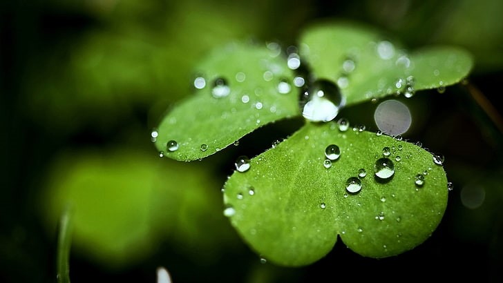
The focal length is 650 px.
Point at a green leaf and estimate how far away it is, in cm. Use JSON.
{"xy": [323, 203], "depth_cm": 3.9}
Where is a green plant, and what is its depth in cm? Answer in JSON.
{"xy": [323, 147], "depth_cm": 4.2}
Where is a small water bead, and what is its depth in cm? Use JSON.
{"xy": [321, 101], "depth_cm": 4.6}
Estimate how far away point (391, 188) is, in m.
0.038
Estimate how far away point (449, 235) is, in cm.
5.5
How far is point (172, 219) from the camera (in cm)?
6.1
